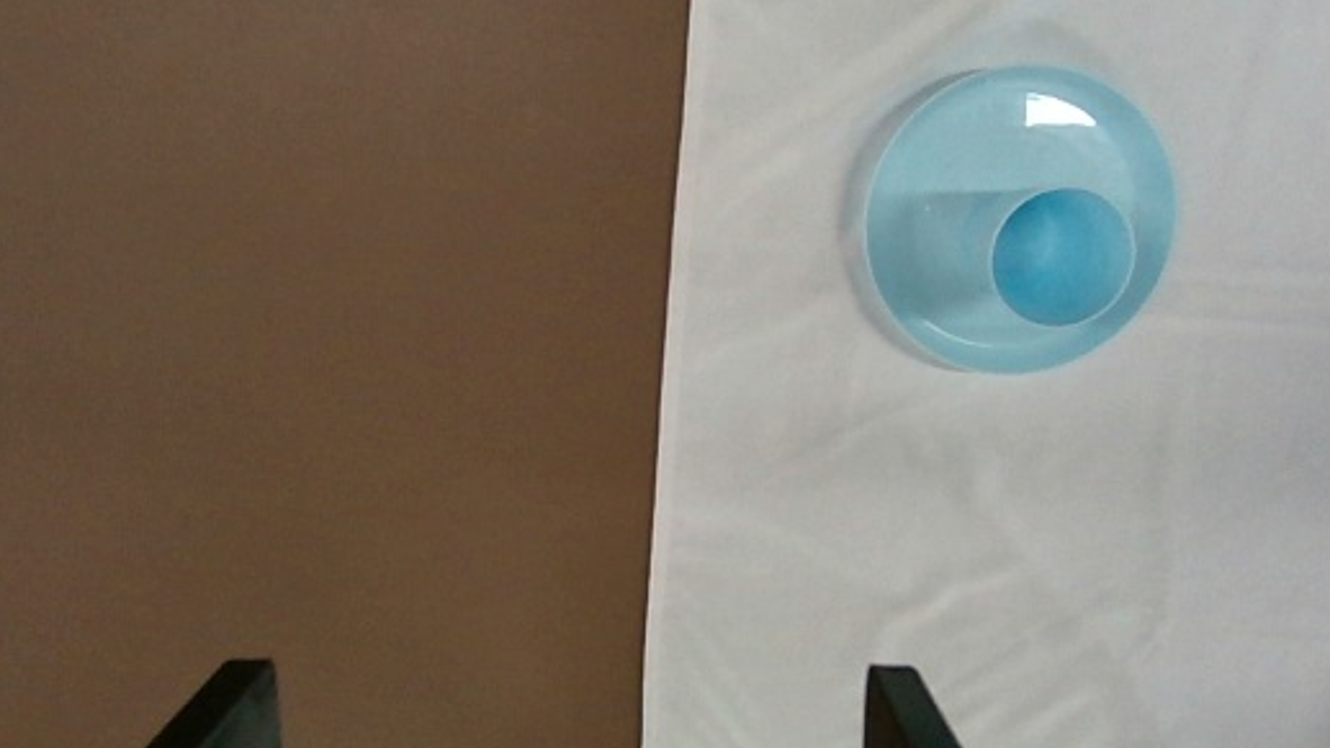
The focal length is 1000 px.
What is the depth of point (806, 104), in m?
0.592
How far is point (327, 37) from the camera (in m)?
0.593
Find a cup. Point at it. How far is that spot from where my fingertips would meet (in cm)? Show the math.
Where the fingertips would meet: pixel (570, 721), depth ≈ 16.4 cm
Cup: pixel (1056, 253), depth ≈ 59.8 cm
Ahead = object depth - fingertip depth = 59.8 - 16.4 = 43.4 cm
Right of the fingertips ≈ 26.5 cm
Down from the fingertips ≈ -11.8 cm
Straight-line distance = √(ahead² + right² + down²) = √(43.4² + 26.5² + (-11.8)²) = 52.2 cm
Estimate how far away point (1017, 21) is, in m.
0.579
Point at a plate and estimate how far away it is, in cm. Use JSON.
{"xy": [1061, 124], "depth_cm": 58.9}
